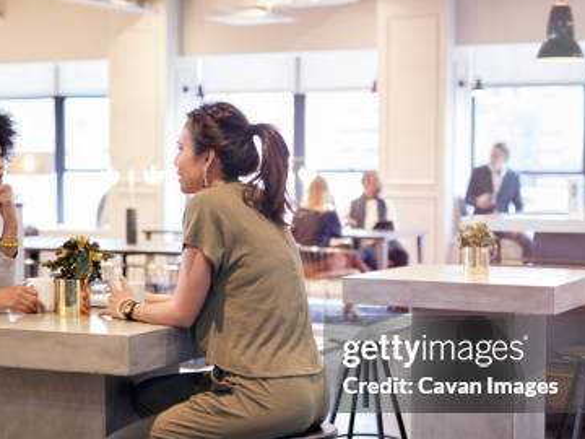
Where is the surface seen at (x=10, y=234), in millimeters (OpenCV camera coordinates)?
(-842, 46, 3796)

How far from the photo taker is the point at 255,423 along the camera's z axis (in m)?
3.10

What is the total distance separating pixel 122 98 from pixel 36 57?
1368 millimetres

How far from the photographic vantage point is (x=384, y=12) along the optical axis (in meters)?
12.9

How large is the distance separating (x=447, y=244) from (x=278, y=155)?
31.4 ft

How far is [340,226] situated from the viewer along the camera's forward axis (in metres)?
10.2

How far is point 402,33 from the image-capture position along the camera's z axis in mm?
12796

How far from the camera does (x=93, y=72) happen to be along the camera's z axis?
15.7 metres

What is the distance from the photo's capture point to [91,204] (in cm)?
1607

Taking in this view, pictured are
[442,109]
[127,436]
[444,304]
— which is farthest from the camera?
[442,109]

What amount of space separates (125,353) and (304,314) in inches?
19.9

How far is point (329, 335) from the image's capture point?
935 cm

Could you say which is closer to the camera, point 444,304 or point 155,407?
point 155,407

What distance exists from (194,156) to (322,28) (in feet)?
34.0

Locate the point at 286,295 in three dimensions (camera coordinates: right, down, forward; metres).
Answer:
(-0.01, 0.19, 3.20)

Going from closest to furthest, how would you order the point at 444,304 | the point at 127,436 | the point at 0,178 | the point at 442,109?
the point at 127,436 < the point at 0,178 < the point at 444,304 < the point at 442,109

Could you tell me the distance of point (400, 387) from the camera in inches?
199

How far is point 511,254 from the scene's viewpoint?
1197 centimetres

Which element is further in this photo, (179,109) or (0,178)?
(179,109)

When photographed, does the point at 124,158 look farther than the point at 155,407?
Yes

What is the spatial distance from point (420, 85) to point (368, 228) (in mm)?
2078

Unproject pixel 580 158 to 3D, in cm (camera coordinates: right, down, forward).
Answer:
(316, -67, 1423)

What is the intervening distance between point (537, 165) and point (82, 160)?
221 inches
